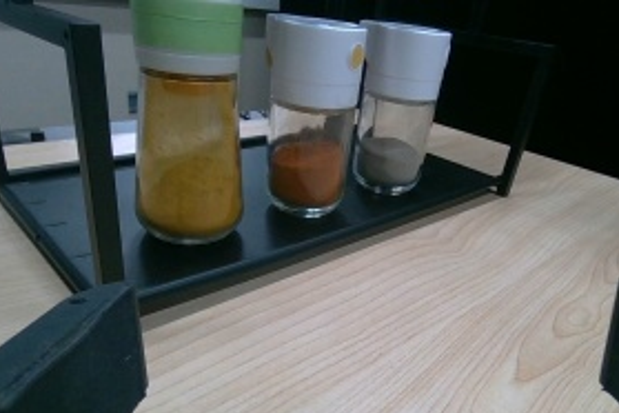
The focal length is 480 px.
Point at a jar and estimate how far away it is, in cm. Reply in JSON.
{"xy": [189, 32], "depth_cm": 24.7}
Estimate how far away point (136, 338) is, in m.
0.091
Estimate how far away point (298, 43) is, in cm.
31.5
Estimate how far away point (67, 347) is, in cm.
6.9
